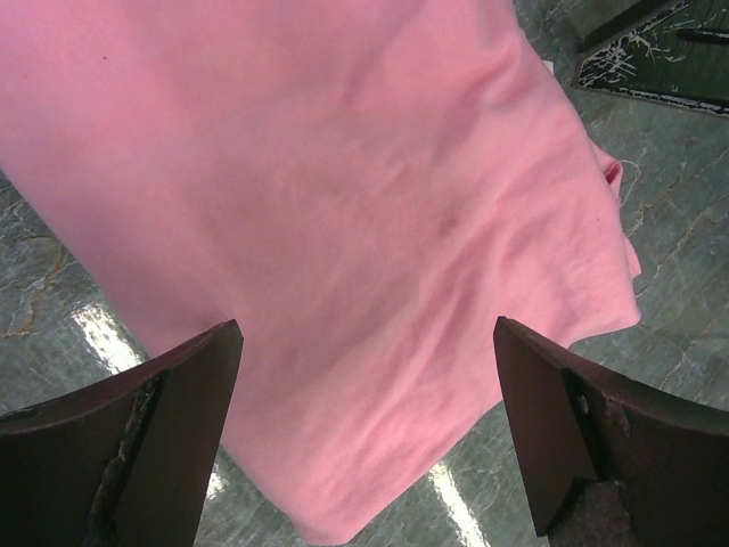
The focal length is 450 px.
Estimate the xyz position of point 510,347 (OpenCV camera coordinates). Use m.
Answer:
(0.042, 0.021, 0.132)

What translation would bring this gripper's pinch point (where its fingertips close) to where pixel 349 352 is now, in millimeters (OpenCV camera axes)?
(-7, 11, 23)

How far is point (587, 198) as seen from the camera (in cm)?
18.6

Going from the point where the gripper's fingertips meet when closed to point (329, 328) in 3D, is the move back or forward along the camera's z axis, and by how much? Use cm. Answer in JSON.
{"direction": "forward", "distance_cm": 1.9}

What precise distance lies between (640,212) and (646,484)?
0.258 m

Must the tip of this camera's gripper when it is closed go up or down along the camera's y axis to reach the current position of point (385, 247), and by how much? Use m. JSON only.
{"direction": "up", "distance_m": 0.029}

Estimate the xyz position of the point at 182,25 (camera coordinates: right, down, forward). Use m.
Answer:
(-0.063, -0.084, 0.149)

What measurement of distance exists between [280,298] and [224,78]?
79 mm

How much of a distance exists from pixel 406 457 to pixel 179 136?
0.155 m

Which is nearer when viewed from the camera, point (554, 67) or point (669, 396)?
point (669, 396)

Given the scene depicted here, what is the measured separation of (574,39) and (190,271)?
24.0 cm

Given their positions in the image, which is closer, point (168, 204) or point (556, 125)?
point (168, 204)

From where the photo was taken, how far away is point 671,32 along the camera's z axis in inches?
6.15

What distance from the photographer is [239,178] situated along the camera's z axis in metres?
0.154

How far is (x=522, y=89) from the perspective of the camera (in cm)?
17.3

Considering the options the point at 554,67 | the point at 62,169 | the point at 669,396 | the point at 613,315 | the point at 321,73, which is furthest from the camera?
the point at 554,67

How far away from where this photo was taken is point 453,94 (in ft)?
0.554

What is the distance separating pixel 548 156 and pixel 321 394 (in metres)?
0.131

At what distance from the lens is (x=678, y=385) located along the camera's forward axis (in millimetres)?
309

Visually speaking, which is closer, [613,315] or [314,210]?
[314,210]

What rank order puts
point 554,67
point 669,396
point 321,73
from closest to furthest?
point 669,396 → point 321,73 → point 554,67

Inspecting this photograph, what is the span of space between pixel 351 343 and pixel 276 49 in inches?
4.35

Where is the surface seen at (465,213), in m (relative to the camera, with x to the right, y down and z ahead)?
(0.038, -0.024, 0.178)

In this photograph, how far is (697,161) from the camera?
29.5 centimetres

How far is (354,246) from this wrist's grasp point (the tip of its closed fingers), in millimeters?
34

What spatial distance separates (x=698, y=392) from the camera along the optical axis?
0.319 meters

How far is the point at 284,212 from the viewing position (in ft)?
0.519
